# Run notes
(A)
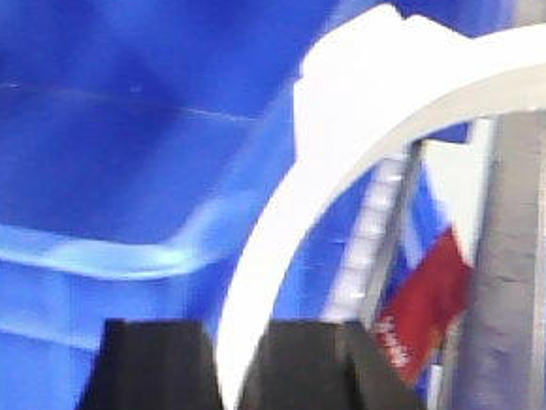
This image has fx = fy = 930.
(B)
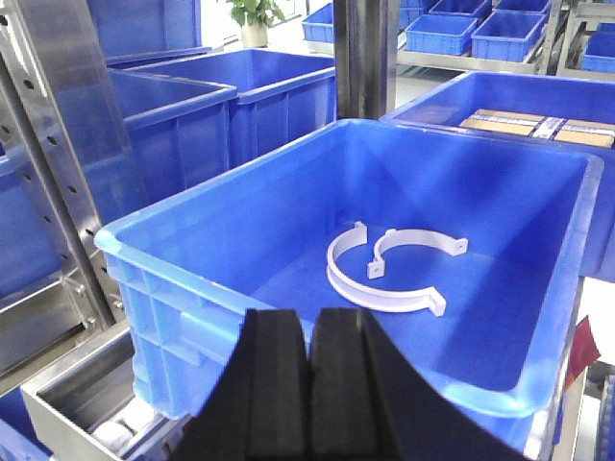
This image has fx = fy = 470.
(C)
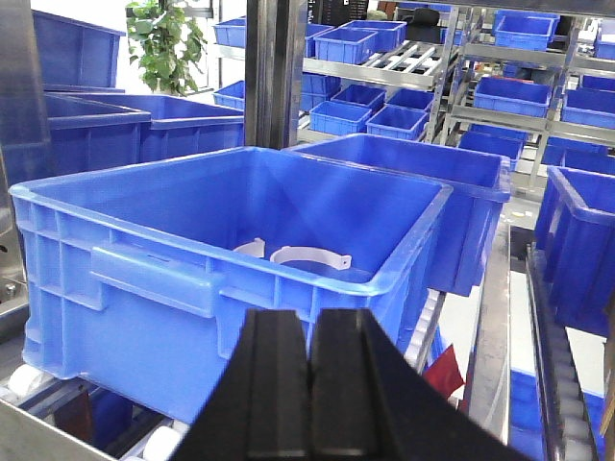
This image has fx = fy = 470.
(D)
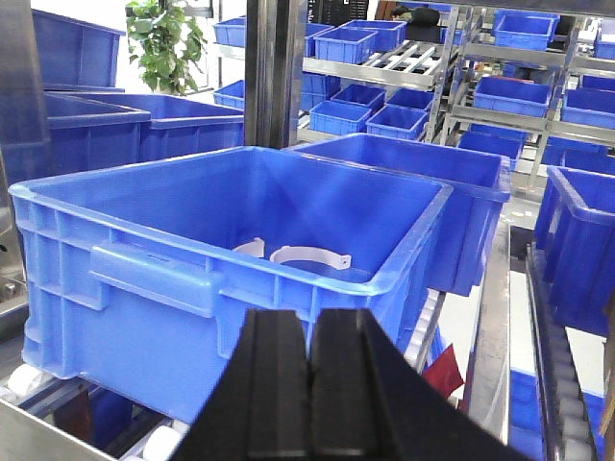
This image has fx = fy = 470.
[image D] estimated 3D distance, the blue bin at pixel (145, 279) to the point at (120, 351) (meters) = 0.094
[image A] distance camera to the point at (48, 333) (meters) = 0.263
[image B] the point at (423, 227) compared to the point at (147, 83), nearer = point at (423, 227)
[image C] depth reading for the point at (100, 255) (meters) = 0.344
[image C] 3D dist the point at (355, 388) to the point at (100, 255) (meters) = 0.300
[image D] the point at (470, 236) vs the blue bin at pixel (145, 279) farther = point at (470, 236)
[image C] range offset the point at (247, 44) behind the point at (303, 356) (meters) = 0.861
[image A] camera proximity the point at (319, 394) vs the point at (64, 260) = point at (319, 394)
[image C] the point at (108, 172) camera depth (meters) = 0.478
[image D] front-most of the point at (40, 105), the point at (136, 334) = point at (136, 334)
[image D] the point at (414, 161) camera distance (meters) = 1.112
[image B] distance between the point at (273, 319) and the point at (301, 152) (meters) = 0.474
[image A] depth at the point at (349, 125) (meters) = 0.118
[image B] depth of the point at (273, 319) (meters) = 0.108
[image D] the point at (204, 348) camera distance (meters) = 0.349
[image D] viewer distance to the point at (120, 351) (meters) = 0.386
